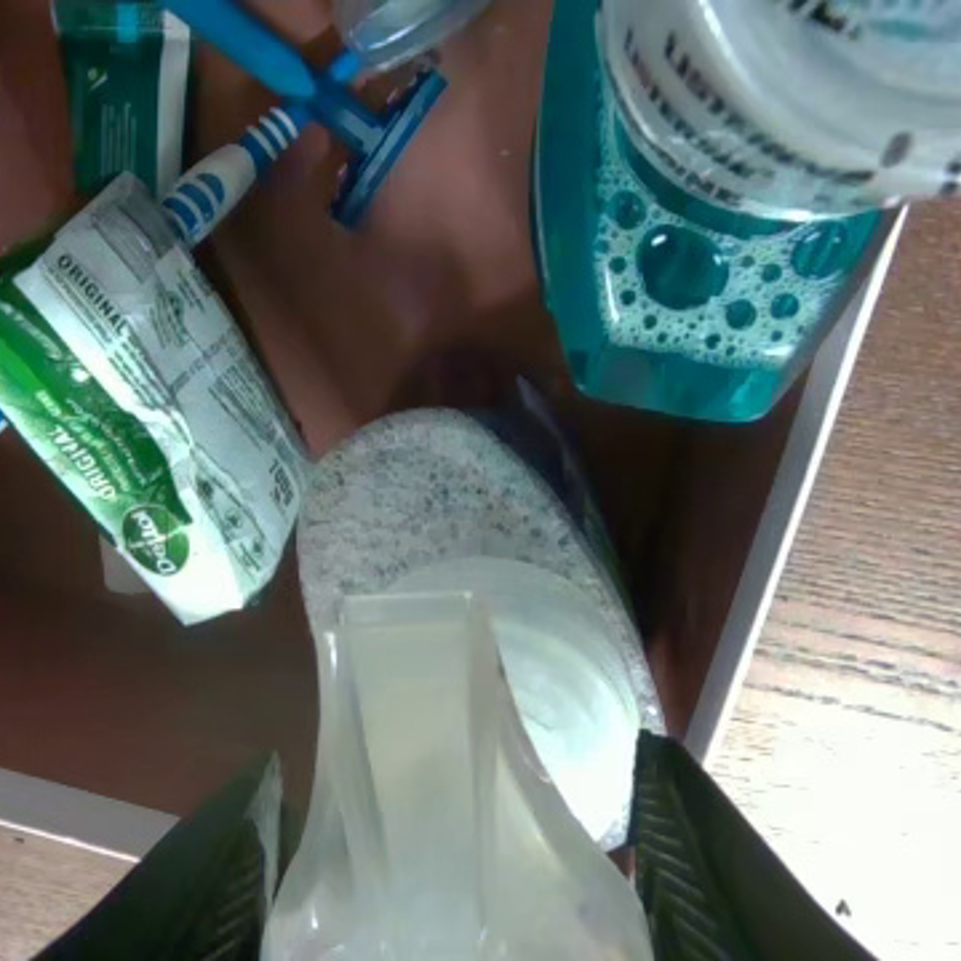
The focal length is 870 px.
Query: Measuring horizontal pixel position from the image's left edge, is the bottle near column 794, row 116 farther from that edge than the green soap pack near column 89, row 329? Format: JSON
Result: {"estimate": "yes"}
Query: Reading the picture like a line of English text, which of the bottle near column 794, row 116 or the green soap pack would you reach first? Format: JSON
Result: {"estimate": "the green soap pack"}
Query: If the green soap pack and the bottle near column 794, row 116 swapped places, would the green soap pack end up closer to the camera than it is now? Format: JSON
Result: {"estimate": "yes"}
